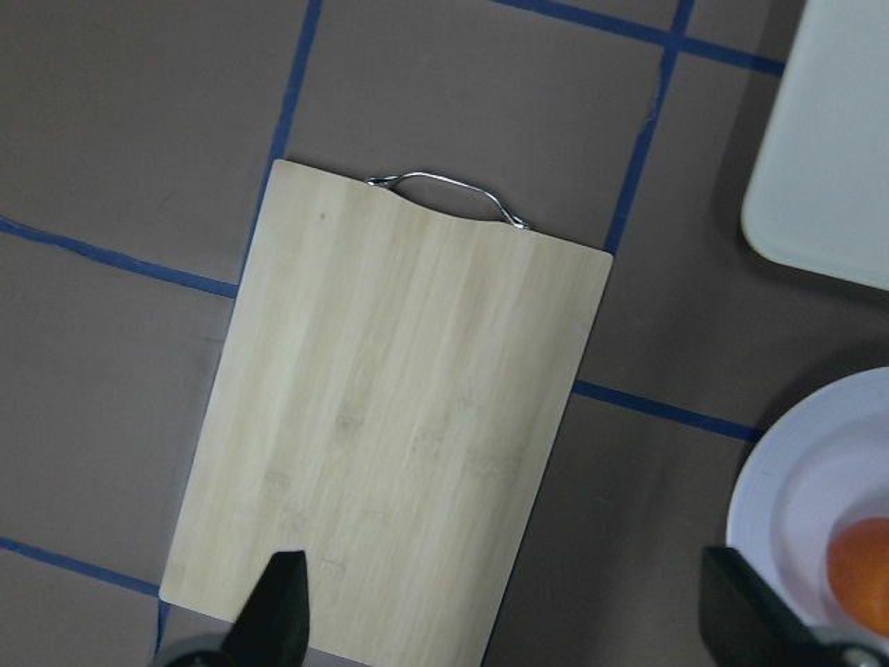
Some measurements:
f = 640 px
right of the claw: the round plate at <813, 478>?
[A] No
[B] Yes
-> B
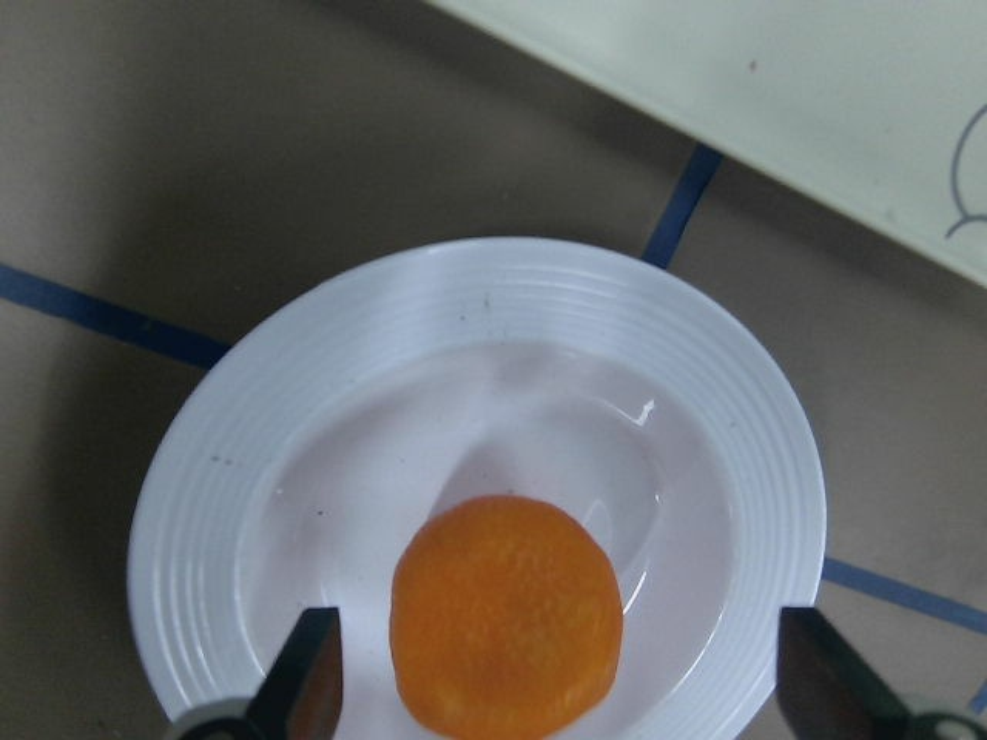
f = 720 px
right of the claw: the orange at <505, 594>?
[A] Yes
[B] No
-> B
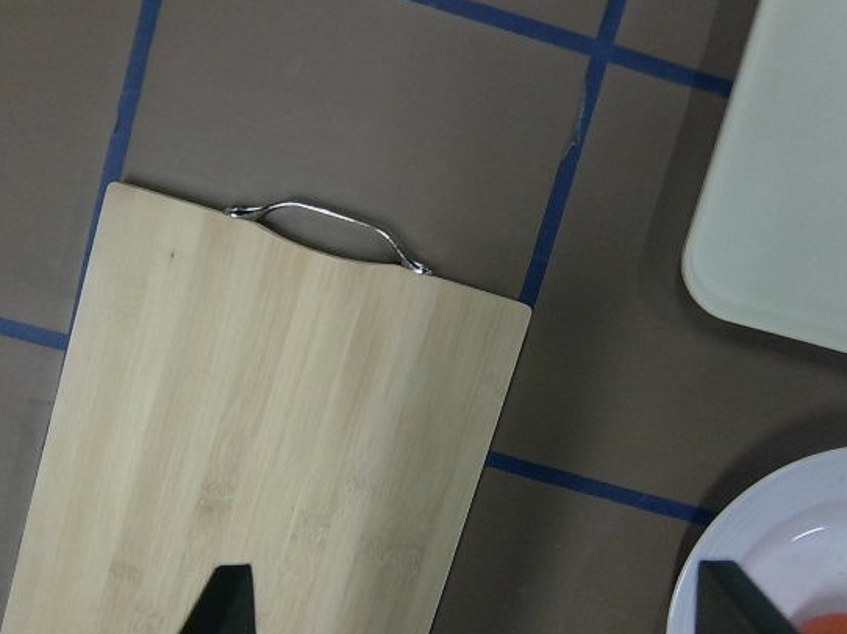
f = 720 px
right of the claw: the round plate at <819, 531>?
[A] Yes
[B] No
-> A
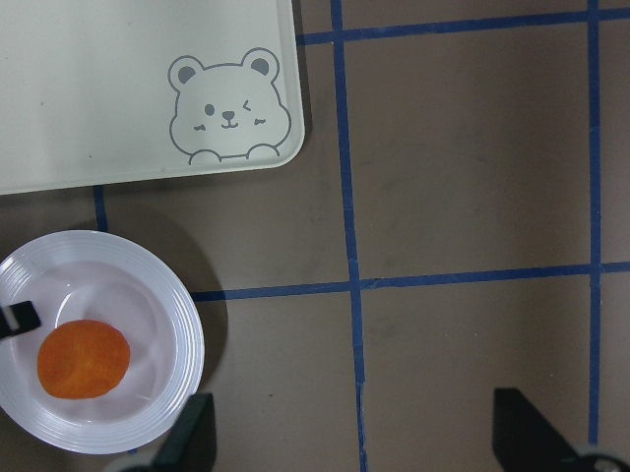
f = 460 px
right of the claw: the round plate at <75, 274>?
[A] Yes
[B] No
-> B
